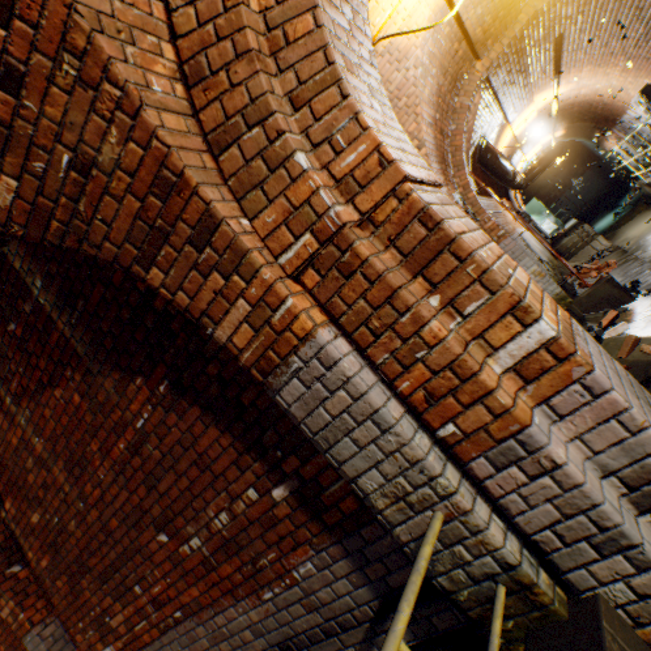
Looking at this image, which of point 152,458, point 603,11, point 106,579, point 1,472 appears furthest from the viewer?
point 603,11

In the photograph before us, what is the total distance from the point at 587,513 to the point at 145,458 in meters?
2.76

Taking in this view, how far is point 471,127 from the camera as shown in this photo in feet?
30.2

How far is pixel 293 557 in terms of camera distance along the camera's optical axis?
2.62 m

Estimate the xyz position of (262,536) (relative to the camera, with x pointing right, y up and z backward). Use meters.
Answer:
(-0.41, -1.35, -2.71)

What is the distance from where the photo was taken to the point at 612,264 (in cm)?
1009

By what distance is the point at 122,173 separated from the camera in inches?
76.6

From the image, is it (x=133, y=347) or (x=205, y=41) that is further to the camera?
(x=133, y=347)

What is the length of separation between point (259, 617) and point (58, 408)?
91.2 inches

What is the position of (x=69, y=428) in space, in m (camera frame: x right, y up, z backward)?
(-2.16, -0.86, -3.49)

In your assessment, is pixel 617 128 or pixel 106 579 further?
pixel 617 128

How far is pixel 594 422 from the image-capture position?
5.64ft

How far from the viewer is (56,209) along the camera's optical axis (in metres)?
2.09

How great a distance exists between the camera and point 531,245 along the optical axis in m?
12.4

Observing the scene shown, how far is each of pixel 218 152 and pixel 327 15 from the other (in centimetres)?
78

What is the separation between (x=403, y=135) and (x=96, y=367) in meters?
2.69

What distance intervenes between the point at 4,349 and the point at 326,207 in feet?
11.6

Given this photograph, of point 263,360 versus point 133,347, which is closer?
point 263,360

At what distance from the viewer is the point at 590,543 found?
169cm

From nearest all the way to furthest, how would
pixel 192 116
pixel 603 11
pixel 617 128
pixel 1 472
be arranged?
pixel 192 116 < pixel 1 472 < pixel 603 11 < pixel 617 128

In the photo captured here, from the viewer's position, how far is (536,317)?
172 cm

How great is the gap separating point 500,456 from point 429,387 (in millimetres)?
394

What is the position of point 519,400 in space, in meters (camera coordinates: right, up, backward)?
(0.81, -0.31, -1.78)
